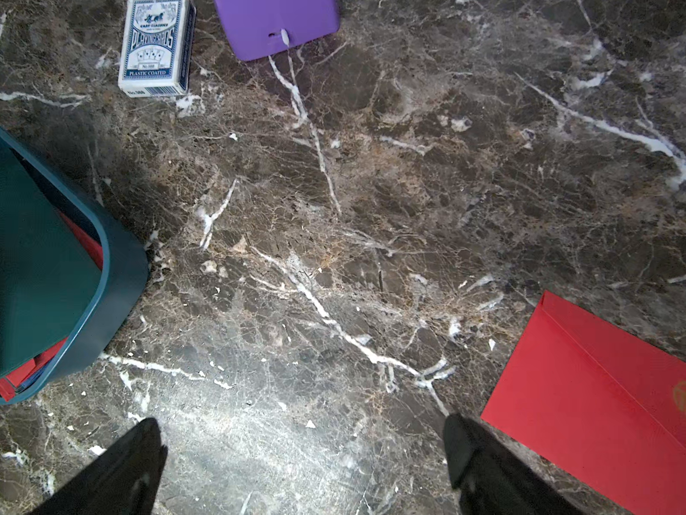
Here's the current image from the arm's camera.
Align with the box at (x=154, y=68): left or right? left
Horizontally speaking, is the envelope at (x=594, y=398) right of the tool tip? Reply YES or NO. YES
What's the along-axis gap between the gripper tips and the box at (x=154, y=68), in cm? 27 cm
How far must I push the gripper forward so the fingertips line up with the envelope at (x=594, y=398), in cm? 10 cm
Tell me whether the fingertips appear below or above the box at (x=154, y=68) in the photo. below
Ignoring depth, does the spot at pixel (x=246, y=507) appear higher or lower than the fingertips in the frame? lower
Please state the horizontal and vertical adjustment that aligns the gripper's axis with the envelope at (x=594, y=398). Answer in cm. right 22 cm, down 10 cm
